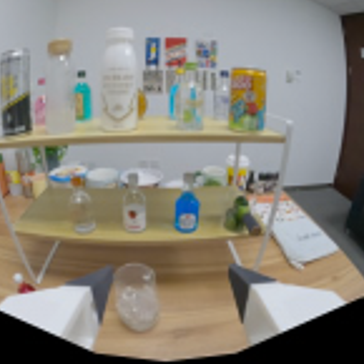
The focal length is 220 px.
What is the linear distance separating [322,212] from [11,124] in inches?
104.35

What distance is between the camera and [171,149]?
2188 mm

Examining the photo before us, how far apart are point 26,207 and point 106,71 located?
0.682 m

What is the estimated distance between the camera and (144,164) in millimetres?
2193

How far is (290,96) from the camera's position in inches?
82.85

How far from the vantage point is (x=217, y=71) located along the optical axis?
1918 millimetres

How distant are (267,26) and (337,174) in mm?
2185

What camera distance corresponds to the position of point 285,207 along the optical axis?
758 millimetres

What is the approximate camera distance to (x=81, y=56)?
1.694 meters

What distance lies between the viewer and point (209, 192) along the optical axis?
0.515 metres

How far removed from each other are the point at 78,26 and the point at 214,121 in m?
2.098

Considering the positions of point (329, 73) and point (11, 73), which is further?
point (329, 73)

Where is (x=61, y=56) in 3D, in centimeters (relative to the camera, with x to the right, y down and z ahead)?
(-16.9, -17.6, 23.8)

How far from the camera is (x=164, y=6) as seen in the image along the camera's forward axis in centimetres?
159.5

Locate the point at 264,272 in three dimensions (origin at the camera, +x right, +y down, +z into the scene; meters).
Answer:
(0.202, 0.221, 0.473)

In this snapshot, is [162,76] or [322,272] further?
[162,76]

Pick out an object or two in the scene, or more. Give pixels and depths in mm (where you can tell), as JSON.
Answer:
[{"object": "bottle-crowded shelf", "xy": [159, 217], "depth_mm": 406}, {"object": "glass", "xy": [136, 297]}]

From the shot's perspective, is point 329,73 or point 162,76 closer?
point 162,76
